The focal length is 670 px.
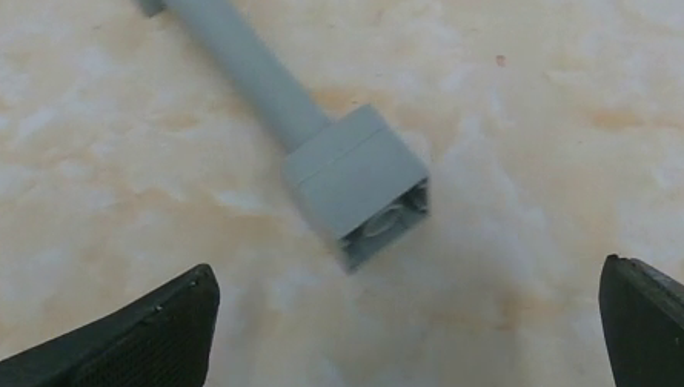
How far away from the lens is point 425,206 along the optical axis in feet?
0.647

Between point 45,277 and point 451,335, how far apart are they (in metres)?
0.125

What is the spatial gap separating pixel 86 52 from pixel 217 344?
11.9cm

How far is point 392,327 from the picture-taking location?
0.192m

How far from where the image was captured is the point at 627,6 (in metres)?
0.228

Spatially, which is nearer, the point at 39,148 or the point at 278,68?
the point at 278,68

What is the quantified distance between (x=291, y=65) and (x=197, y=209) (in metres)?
0.060

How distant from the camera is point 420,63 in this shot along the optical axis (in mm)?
228

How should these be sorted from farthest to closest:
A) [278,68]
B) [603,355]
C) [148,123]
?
[148,123]
[278,68]
[603,355]

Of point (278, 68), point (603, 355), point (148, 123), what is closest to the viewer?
point (603, 355)

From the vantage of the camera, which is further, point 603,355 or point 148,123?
point 148,123

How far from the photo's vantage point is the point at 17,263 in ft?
0.710

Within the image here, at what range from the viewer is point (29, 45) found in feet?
0.825

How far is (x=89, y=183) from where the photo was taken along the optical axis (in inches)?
8.84

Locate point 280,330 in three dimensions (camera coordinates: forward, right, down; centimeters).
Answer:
(19.7, -1.7, 4.0)

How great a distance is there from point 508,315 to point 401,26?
0.109 meters

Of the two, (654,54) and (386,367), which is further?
(654,54)

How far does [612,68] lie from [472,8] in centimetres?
5.4

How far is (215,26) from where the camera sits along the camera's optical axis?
215mm

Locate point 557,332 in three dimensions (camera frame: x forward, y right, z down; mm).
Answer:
(185, 62, 40)

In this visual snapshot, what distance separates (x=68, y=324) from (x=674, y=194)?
0.188 m

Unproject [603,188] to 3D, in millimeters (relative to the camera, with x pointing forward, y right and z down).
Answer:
(201, 82, -2)

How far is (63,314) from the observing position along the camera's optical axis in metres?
0.207
